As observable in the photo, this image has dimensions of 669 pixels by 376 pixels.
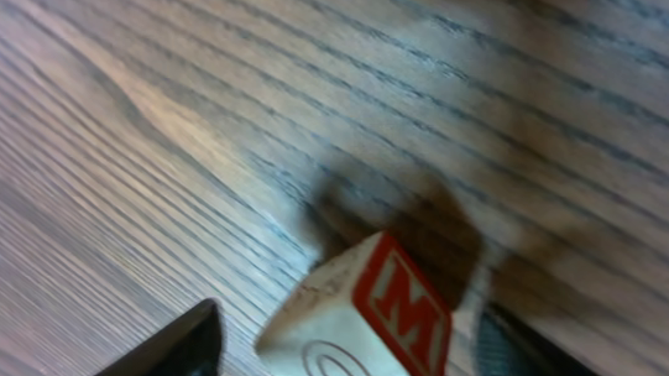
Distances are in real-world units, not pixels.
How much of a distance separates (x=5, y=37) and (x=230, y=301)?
105 mm

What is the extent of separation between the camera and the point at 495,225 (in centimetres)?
9.0

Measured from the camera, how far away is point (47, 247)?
0.156m

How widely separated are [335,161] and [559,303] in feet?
0.204

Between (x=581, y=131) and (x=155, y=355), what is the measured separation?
8.9 centimetres

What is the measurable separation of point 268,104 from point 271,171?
0.058 ft

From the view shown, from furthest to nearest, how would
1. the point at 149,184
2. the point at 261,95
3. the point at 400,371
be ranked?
the point at 149,184, the point at 261,95, the point at 400,371

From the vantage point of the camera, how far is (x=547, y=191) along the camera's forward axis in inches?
3.28

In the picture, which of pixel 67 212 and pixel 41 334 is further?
pixel 41 334

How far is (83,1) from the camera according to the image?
0.353 feet

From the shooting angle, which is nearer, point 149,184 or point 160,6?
point 160,6

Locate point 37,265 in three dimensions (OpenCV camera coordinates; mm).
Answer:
(-118, 31, 163)

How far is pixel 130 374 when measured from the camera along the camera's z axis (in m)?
0.063

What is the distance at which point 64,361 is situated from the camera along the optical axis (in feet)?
0.604

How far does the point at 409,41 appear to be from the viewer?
3.23 inches

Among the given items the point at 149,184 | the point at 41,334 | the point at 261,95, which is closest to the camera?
the point at 261,95

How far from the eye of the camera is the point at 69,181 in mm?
137

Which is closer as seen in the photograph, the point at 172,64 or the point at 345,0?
the point at 345,0

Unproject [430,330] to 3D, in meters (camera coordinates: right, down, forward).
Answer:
(0.022, 0.032, 0.091)

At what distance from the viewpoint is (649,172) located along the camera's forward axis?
0.075 metres

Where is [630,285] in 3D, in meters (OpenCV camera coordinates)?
(0.064, 0.021, 0.084)

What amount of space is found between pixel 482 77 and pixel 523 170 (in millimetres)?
21

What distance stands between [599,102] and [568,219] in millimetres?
25
